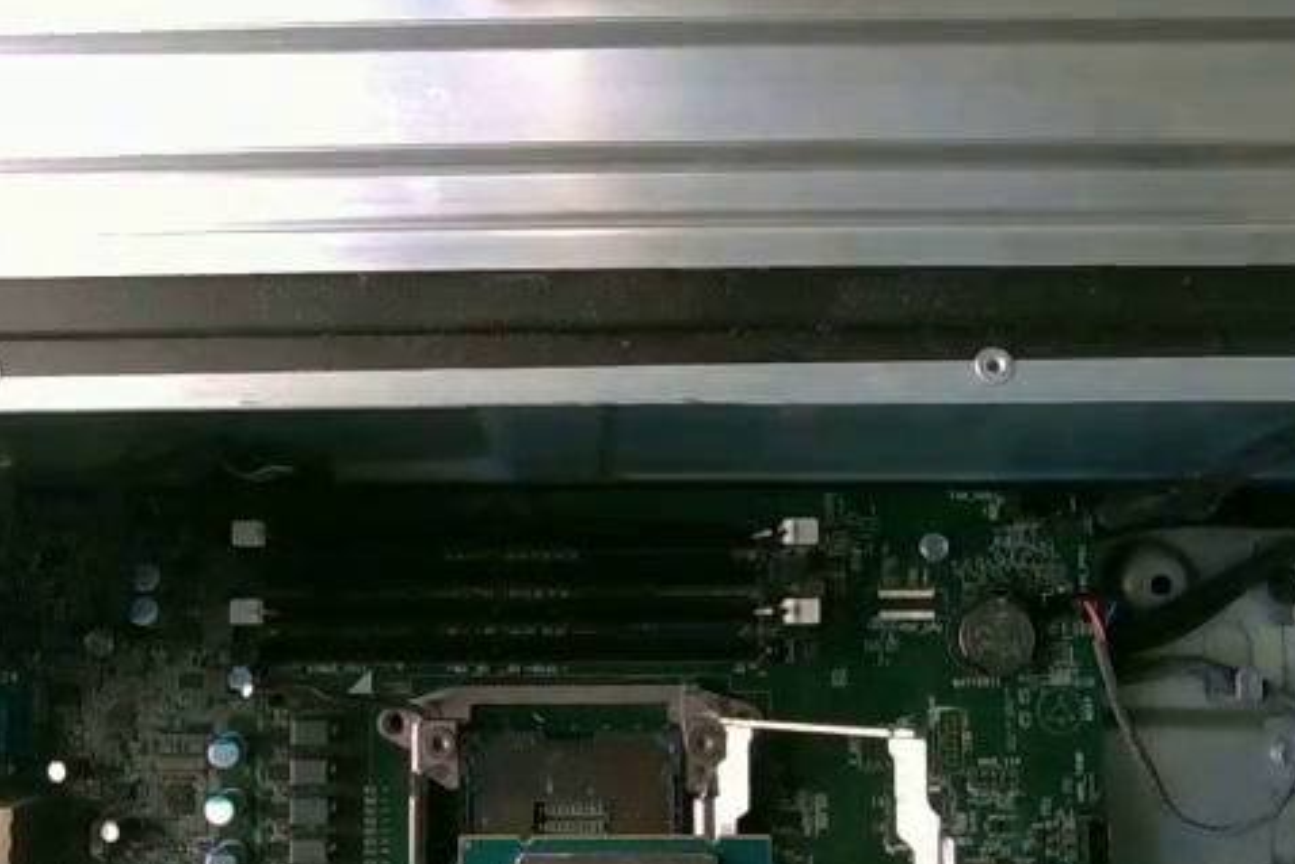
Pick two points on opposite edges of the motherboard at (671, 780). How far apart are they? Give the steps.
Real size: about 28.3 cm
Endpoints: (6, 810), (1097, 762)
Apparent size = sqrt((1097 - 6)^2 + (810 - 762)^2) = 1092 px
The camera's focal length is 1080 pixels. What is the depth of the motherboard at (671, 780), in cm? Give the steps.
Depth = focal length * real size / apparent size = 1080 * 28.3 / 1092 = 28.0 cm
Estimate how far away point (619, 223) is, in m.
0.314
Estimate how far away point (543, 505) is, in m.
0.292
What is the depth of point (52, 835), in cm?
28.2
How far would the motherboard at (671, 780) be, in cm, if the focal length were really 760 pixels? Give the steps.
Depth = focal length * real size / apparent size = 760 * 28.3 / 1092 = 19.7 cm
